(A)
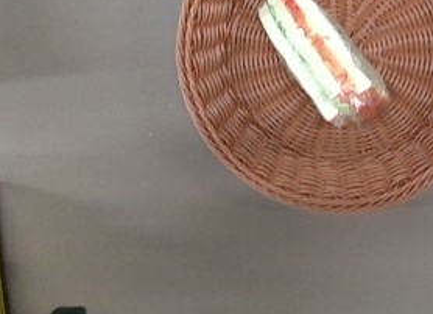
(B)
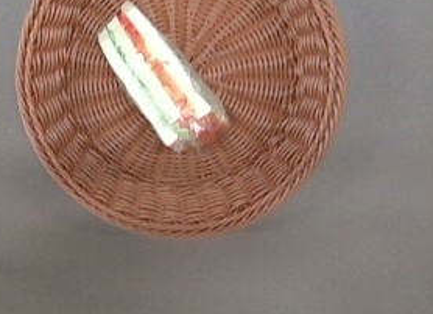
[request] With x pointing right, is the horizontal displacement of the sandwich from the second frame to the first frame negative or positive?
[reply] Positive.
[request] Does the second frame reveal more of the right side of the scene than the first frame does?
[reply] Yes.
